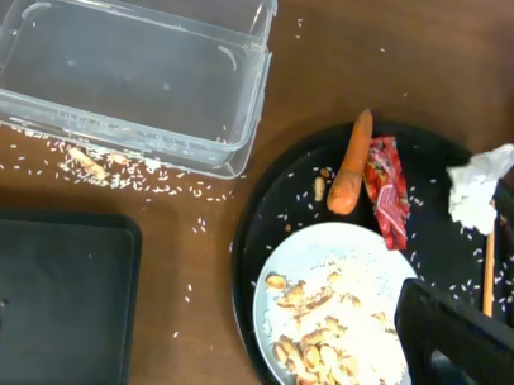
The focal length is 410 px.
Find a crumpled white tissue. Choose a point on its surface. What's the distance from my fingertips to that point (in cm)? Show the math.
Where the fingertips would meet: pixel (197, 303), depth ≈ 9.5 cm
Crumpled white tissue: pixel (480, 186), depth ≈ 46.0 cm
Forward = object depth - fingertip depth = 46.0 - 9.5 = 36.5 cm
Right of the fingertips ≈ 31.6 cm
Down from the fingertips ≈ -0.2 cm
Total distance = √(forward² + right² + down²) = √(36.5² + 31.6² + (-0.2)²) = 48.3 cm
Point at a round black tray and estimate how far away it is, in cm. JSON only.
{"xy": [429, 183], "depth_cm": 49.1}
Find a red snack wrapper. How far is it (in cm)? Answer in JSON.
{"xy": [386, 188], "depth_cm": 46.6}
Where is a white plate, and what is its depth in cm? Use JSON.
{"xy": [351, 243], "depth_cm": 45.2}
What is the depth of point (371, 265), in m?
0.450
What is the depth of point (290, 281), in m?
0.437
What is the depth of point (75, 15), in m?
0.509
